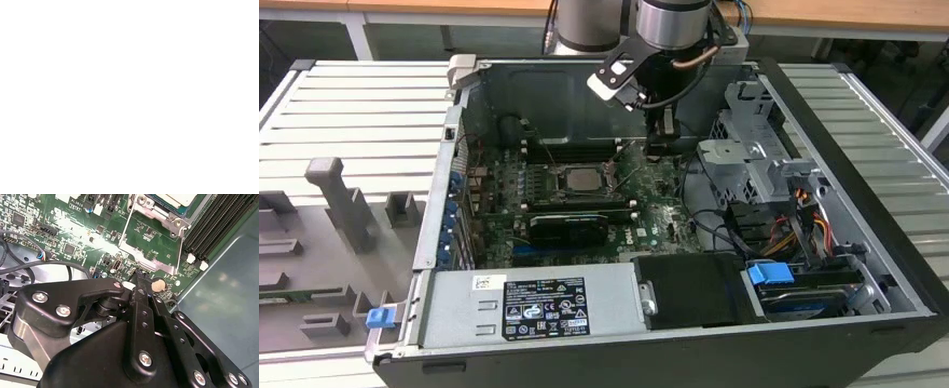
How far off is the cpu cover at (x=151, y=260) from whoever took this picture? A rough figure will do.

I'd say 20 cm.

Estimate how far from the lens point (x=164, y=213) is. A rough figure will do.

Somewhere near 17 cm.

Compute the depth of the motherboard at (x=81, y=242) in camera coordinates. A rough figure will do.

Estimated at 19 cm.

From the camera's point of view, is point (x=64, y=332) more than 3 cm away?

yes

